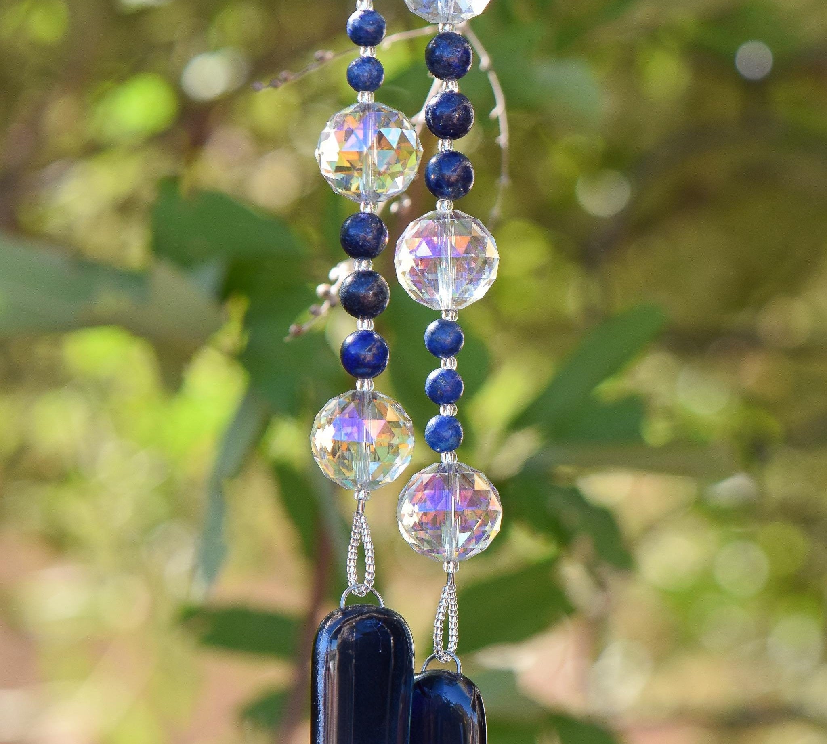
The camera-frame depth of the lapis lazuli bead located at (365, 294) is 298 mm.
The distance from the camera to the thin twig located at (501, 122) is 310 mm.
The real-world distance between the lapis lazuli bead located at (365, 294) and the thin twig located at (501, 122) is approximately 47 mm.
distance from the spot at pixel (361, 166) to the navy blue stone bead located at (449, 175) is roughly 18 mm
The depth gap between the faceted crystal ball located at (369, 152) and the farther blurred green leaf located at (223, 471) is 65 mm.
